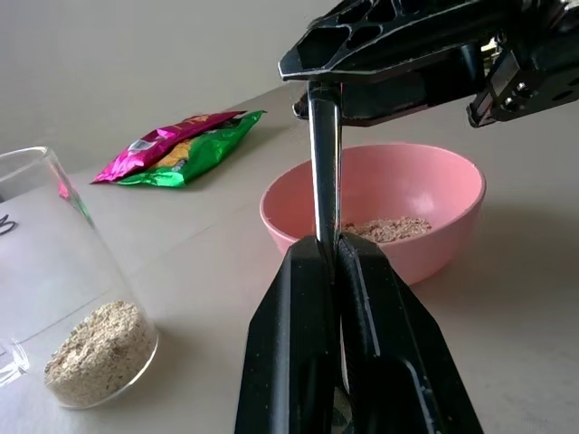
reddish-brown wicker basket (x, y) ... Reddish-brown wicker basket not visible
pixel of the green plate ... Not in view
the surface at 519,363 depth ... 6.0 inches
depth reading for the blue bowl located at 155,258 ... No blue bowl in this image
